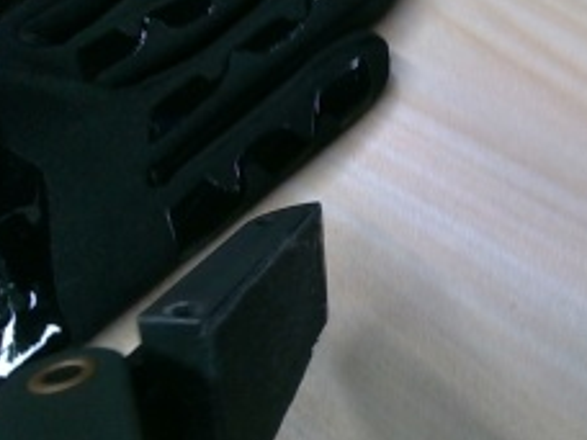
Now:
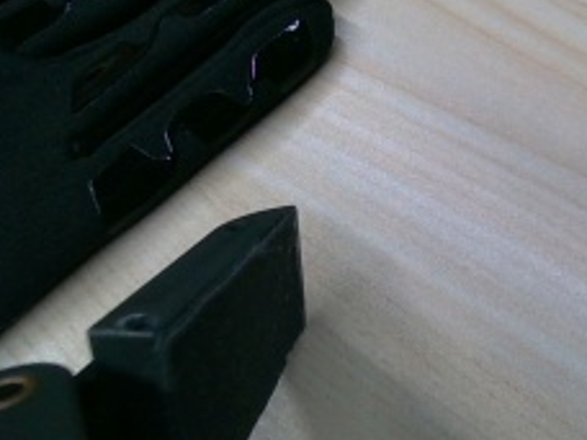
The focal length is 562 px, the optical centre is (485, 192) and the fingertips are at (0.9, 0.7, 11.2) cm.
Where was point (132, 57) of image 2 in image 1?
[205, 91]
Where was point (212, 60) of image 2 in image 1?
[279, 95]
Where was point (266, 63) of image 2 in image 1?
[329, 99]
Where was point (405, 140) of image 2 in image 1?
[452, 174]
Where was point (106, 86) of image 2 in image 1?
[181, 117]
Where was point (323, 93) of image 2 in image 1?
[378, 129]
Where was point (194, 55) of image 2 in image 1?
[261, 89]
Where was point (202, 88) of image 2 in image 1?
[269, 122]
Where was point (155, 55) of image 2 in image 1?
[227, 89]
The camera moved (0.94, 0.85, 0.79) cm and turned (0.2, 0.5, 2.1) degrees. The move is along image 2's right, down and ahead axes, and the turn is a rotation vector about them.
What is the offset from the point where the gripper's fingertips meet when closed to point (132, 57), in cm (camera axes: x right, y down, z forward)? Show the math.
In image 1: (205, 91)
Lens distortion: small
With the camera's turn undone = (205, 91) rotated by (-0.2, -0.5, -2.1) degrees = (196, 103)
Shift in x = 196 - 132 = 64 px
Pixels from centre = 196 - 485 = -289 px
Depth = (focal length · move right - pixels from centre · move ahead) / shift = (562 · 0.94 - (-289) · 0.79) / 64 = (528.28 - (-228.31)) / 64 = 756.59 / 64 = 11.8 cm
Right of the camera = (x - centre x) · depth / focal length = (132 - 485) · 11.8 / 562 = -7.4 cm
Down from the camera = (y - centre y) · depth / focal length = (57 - 192) · 11.8 / 562 = -2.8 cm
Offset = (right, down, depth) - fingertips = (-7.4, -2.8, 11.8) - (0.9, 0.7, 11.2) = (-8.3, -3.5, 0.6) cm
If I closed now, would that point be between the fingertips? no
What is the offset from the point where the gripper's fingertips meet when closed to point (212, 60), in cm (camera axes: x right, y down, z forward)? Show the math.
In image 1: (279, 95)
Lens distortion: small
With the camera's turn undone = (279, 95) rotated by (-0.2, -0.5, -2.1) degrees = (270, 104)
Shift in x = 270 - 212 = 58 px
Pixels from centre = 270 - 485 = -215 px
Depth = (focal length · move right - pixels from centre · move ahead) / shift = (562 · 0.94 - (-215) · 0.79) / 58 = (528.28 - (-169.85)) / 58 = 698.13 / 58 = 12.0 cm
Right of the camera = (x - centre x) · depth / focal length = (212 - 485) · 12.0 / 562 = -5.8 cm
Down from the camera = (y - centre y) · depth / focal length = (60 - 192) · 12.0 / 562 = -2.8 cm
Offset = (right, down, depth) - fingertips = (-5.8, -2.8, 12.0) - (0.9, 0.7, 11.2) = (-6.7, -3.5, 0.8) cm
If I closed now, would that point be between the fingertips? no
